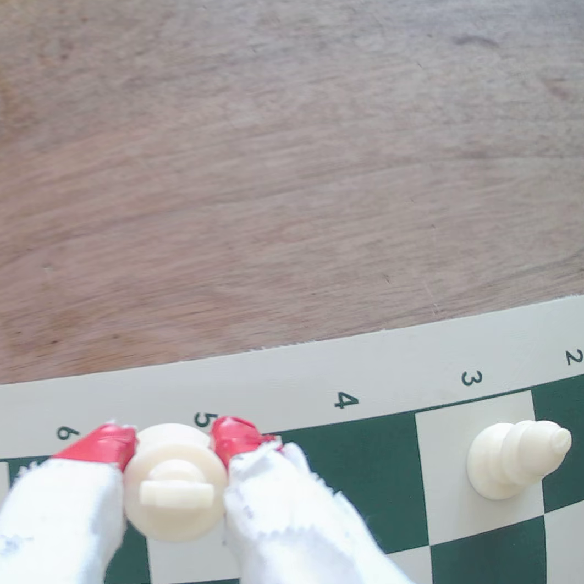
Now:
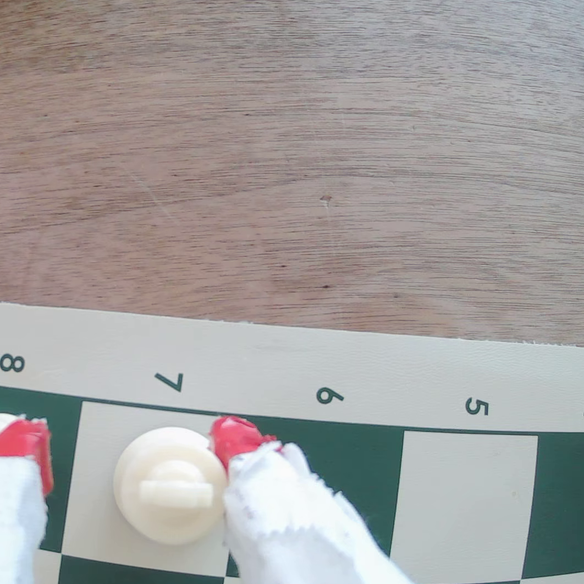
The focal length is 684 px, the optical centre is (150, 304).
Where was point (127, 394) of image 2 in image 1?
out of view
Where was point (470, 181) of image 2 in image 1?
[182, 211]
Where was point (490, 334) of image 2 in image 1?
[211, 350]
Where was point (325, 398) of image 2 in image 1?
[64, 435]
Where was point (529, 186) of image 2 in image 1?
[247, 196]
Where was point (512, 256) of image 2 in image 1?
[229, 271]
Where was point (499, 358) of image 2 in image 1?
[221, 370]
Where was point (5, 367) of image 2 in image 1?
out of view
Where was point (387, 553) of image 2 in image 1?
[143, 556]
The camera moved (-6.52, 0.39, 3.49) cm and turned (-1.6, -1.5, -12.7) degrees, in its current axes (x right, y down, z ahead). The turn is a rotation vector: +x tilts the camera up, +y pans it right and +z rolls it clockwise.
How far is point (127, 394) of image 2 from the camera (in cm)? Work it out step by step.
Match in image 1: out of view, so can't triangulate
Estimated depth ≈ 15.5 cm
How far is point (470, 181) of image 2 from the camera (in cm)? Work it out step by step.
Match in image 1: (182, 211)
Lens distortion: too large to triangulate
Estimated depth ≈ 16.1 cm
